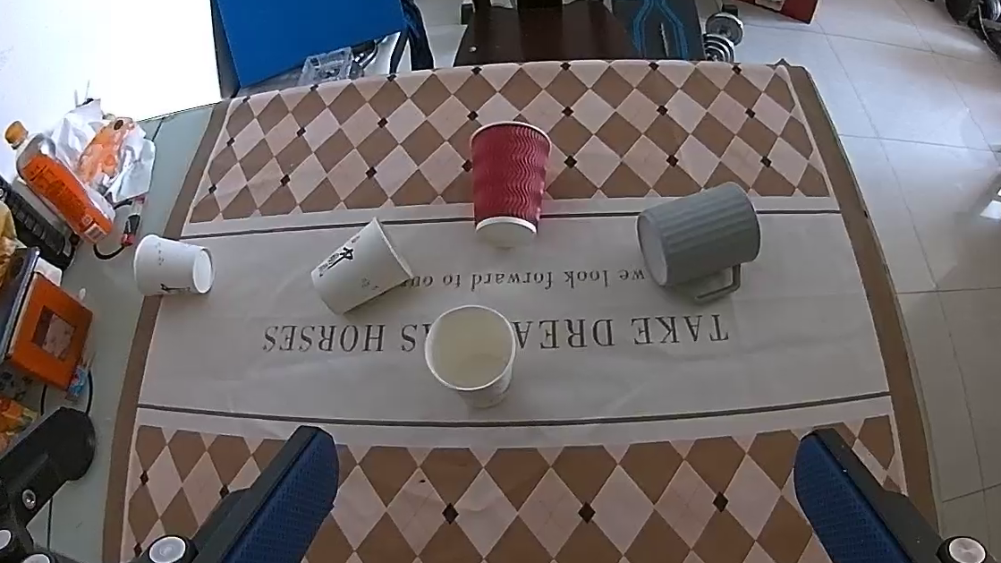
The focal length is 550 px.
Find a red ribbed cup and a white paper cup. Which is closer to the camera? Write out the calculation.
Red ribbed cup: at (508, 179), depth ≈ 54.5 cm
White paper cup: at (472, 356), depth ≈ 49.4 cm
Comparison: 49.4 < 54.5
Answer: white paper cup
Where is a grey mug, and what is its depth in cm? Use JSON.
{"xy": [699, 235], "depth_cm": 50.5}
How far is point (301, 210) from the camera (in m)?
0.615
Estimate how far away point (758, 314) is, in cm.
54.7
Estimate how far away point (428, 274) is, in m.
0.571
